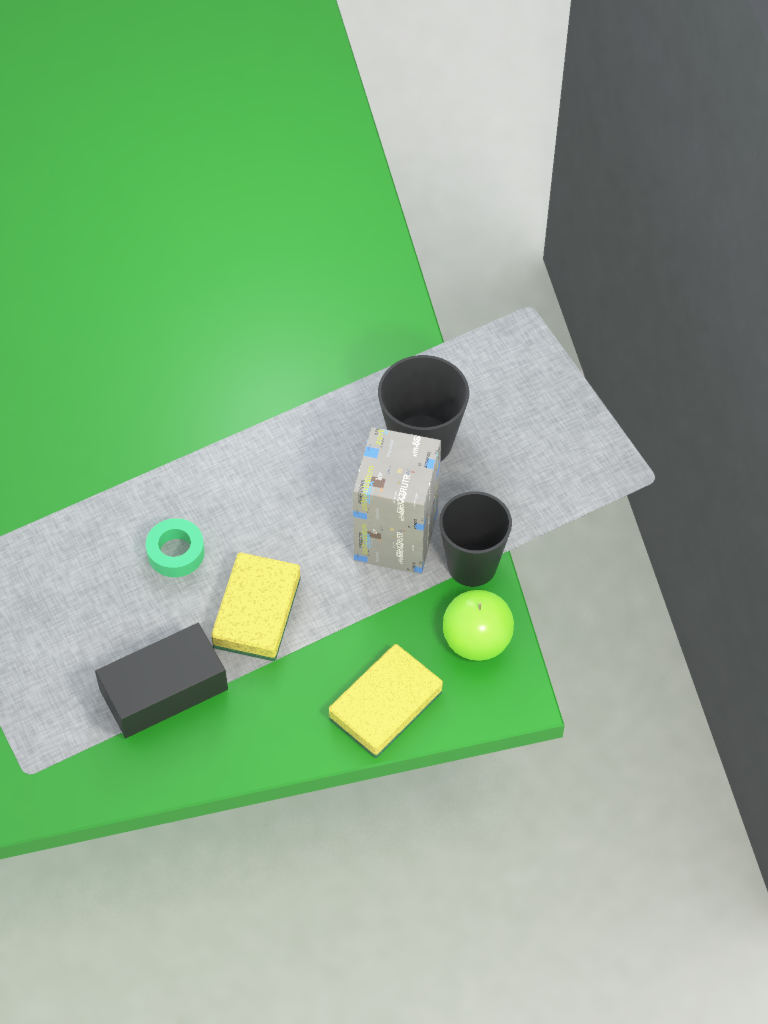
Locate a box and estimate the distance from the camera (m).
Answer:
(396, 500), 1.919 m

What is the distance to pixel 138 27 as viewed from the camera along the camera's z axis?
241.3cm

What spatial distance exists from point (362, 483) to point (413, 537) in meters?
0.081

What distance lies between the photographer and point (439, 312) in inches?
122.70

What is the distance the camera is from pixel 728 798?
2.699m

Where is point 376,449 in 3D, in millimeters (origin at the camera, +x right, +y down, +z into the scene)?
(-7, -59, 1947)

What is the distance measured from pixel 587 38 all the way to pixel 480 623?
3.435 ft

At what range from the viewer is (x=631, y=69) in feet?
8.216

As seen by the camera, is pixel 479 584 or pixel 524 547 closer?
pixel 479 584

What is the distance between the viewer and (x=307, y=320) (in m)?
2.189

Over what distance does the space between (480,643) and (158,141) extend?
74.9 centimetres

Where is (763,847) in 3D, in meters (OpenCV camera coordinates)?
(0.479, 0.423, 2.609)

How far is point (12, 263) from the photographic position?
2228mm

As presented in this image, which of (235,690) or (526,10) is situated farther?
(526,10)

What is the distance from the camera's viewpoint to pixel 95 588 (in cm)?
201.5

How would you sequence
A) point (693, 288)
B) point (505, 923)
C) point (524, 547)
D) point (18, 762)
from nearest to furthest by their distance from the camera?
point (18, 762) < point (693, 288) < point (505, 923) < point (524, 547)

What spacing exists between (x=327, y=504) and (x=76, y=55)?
2.236ft

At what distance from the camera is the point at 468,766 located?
272.2 cm
